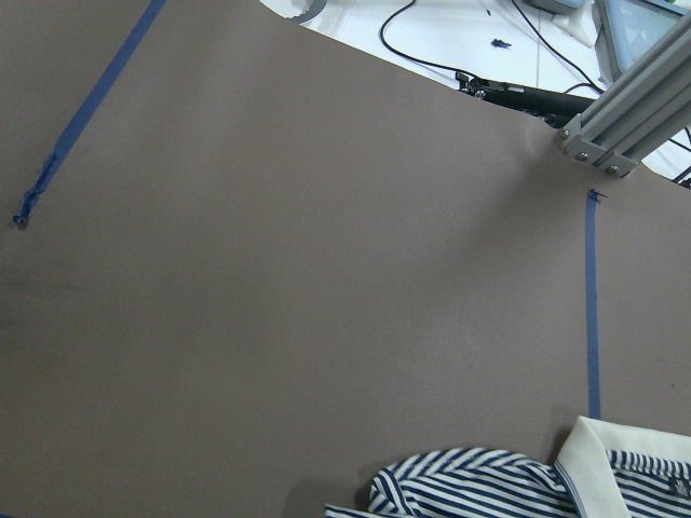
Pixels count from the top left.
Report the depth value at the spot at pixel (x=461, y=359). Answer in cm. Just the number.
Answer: 34.1
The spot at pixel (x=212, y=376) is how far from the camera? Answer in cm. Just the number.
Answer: 29.1
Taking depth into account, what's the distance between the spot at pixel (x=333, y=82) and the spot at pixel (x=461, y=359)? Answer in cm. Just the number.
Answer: 24.5
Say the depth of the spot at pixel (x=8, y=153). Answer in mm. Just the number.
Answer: 311
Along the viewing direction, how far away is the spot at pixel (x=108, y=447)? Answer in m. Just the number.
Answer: 0.260
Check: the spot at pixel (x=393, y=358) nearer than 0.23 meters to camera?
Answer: Nope
